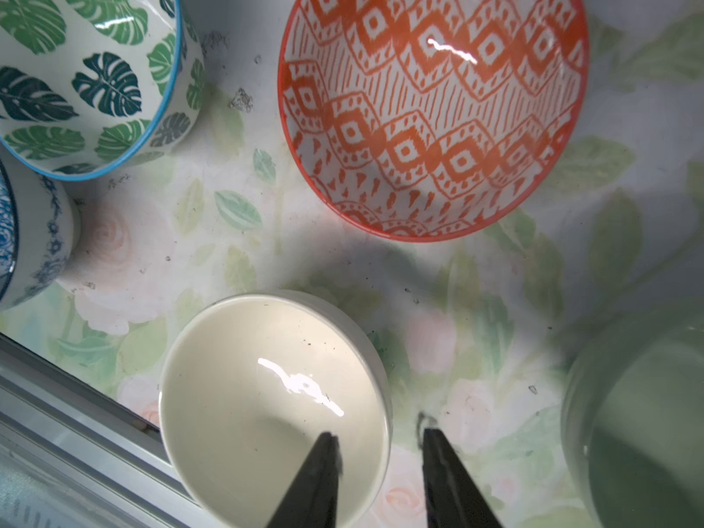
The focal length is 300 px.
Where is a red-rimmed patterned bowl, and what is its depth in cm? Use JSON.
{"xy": [431, 94], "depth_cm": 15.7}
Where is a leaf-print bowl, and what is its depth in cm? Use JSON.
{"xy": [88, 72], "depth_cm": 18.0}
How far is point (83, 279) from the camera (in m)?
0.218
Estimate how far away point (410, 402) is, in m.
0.188
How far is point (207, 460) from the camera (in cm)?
15.6
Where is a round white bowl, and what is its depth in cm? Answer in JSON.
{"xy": [273, 369], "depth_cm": 19.4}
